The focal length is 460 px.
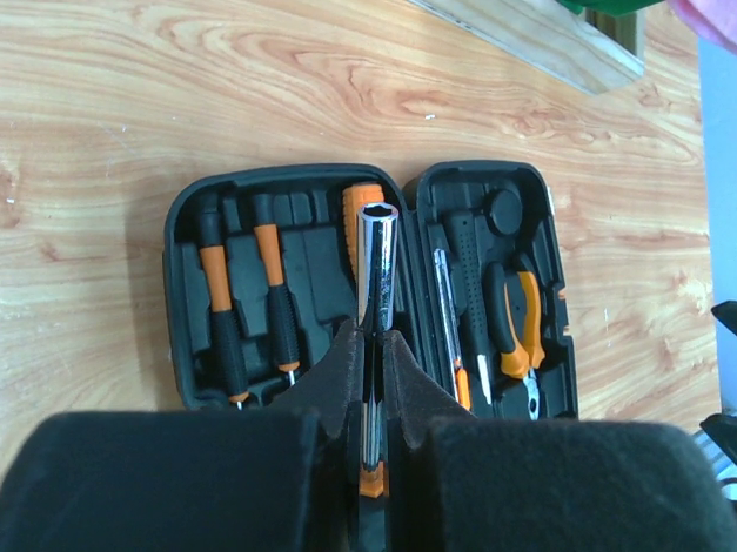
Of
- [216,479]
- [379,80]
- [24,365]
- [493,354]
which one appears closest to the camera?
[216,479]

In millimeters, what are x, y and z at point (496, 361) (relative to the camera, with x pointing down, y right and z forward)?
(66, 100, 355)

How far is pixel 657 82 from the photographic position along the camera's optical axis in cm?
56.1

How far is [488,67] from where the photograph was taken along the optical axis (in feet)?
1.25

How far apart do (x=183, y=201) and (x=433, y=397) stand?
0.17 m

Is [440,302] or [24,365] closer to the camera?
[24,365]

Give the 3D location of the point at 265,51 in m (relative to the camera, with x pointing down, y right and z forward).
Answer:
(-0.133, -0.061, 0.270)

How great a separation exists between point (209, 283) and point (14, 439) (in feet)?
0.34

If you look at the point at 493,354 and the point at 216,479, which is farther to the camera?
the point at 493,354

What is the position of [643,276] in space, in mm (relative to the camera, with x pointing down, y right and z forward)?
(1, 318, 521)

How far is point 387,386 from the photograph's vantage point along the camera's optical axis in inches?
3.71

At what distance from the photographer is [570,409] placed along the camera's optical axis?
0.38 meters

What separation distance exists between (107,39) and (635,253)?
52.5 centimetres

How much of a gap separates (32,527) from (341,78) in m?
0.31

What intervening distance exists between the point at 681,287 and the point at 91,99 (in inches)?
25.68

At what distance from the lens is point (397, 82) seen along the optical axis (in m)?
0.33

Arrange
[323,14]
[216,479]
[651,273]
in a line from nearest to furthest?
[216,479] → [323,14] → [651,273]

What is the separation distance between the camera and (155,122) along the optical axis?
235mm

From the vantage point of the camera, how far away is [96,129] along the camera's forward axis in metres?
0.22

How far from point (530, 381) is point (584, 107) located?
0.29 metres

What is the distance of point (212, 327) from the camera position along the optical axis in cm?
22.5

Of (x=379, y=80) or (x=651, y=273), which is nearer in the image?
(x=379, y=80)

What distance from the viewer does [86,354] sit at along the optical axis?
21.4 centimetres
